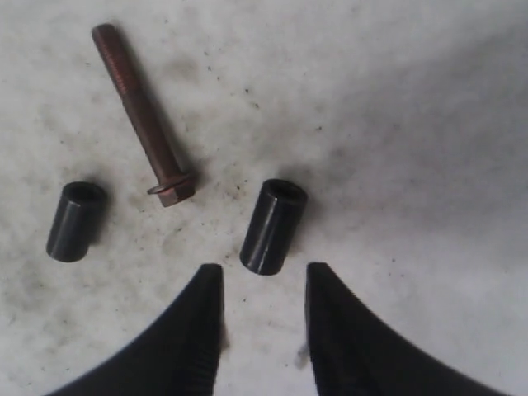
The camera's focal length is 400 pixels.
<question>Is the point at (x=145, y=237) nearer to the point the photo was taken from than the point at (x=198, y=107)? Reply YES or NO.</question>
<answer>NO</answer>
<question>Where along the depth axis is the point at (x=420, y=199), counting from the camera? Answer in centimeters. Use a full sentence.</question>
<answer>From where the picture was taken, the point at (x=420, y=199) is about 15 cm away.</answer>
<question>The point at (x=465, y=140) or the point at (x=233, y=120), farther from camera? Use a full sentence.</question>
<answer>Of the pair the point at (x=465, y=140) and the point at (x=233, y=120), the one farther out is the point at (x=233, y=120).</answer>
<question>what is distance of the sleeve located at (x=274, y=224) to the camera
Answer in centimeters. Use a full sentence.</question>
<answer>The camera depth at the sleeve located at (x=274, y=224) is 15 cm.</answer>
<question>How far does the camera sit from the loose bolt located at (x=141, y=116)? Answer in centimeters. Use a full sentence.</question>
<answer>From where the picture was taken, the loose bolt located at (x=141, y=116) is about 16 cm away.</answer>
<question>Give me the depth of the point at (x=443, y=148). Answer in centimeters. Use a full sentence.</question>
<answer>Looking through the camera, the point at (x=443, y=148) is about 14 cm away.</answer>
